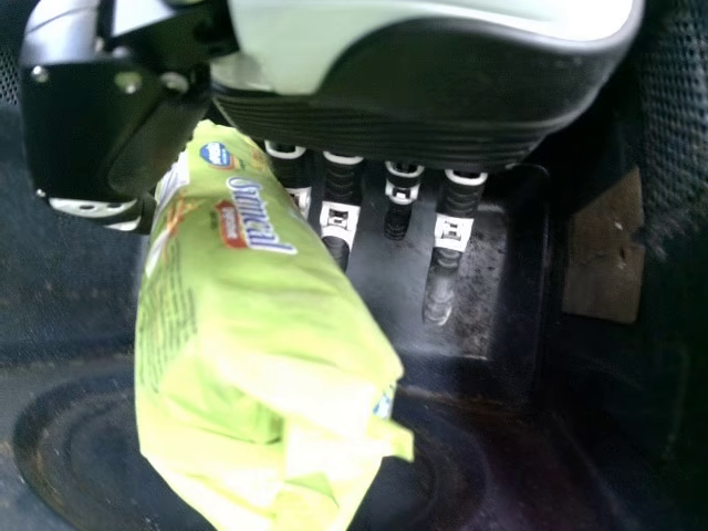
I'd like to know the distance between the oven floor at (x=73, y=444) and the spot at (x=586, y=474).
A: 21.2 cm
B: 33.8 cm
A
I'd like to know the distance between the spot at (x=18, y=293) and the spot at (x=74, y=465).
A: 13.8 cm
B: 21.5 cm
A
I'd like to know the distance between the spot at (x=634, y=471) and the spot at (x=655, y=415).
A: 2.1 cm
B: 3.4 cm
A
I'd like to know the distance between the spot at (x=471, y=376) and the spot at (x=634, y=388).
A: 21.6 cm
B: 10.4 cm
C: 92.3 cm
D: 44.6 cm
A
